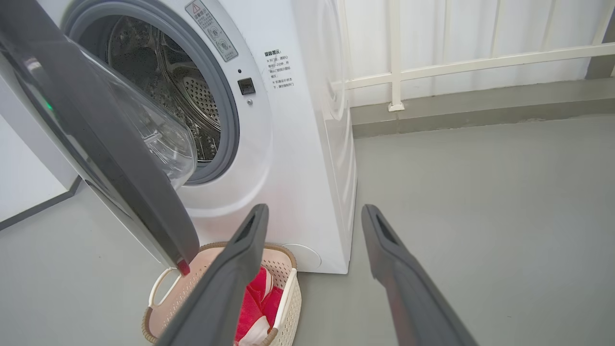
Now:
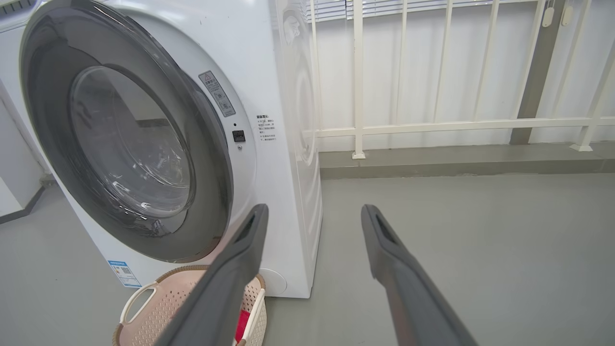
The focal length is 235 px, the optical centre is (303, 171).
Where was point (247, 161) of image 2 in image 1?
[260, 120]
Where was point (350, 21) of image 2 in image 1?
out of view
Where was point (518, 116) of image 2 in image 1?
[603, 40]
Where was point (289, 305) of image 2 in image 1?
[326, 281]
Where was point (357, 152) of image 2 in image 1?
[394, 103]
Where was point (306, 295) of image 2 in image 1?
[343, 270]
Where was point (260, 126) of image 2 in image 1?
[271, 67]
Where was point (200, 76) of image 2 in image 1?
[186, 8]
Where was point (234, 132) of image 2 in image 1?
[240, 82]
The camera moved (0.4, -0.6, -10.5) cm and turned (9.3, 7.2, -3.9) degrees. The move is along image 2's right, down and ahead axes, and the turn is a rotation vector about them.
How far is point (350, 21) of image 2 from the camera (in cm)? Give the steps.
In image 1: out of view, so can't triangulate
Depth by eye ≈ 107.3 cm
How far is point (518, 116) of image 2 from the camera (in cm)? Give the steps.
In image 1: (603, 40)
Lens distortion: too large to triangulate
Depth by eye ≈ 111.6 cm
